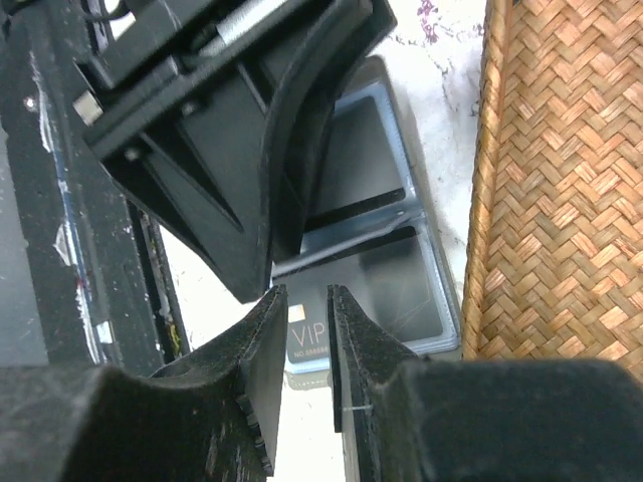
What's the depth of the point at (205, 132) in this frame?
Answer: 13.1 cm
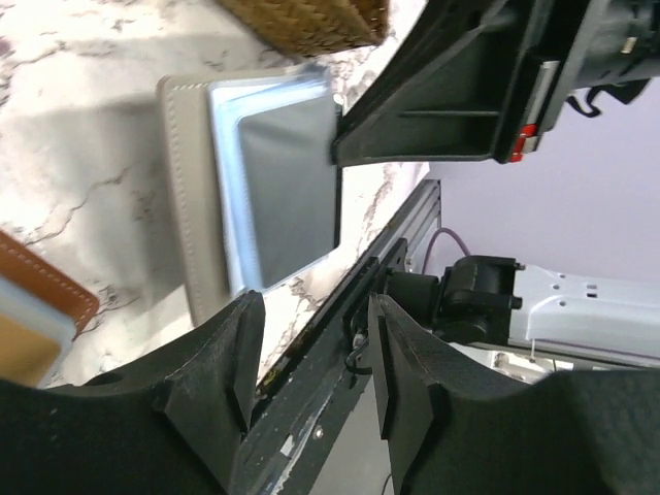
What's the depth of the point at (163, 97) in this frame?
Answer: 12.8 cm
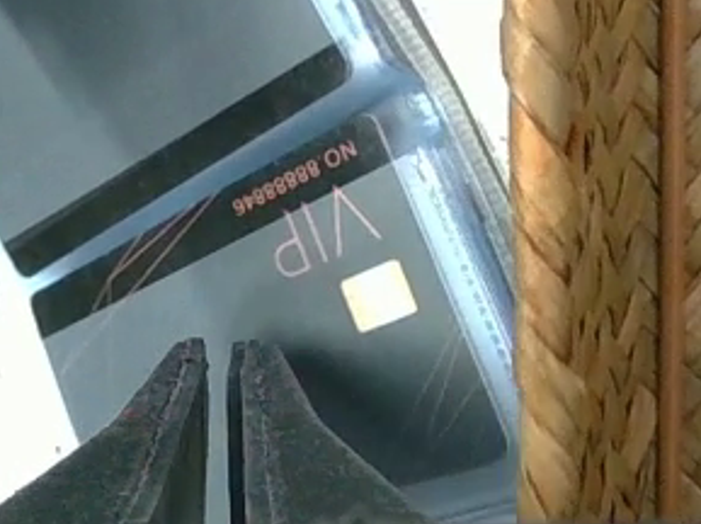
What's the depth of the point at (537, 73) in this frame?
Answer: 7.6 cm
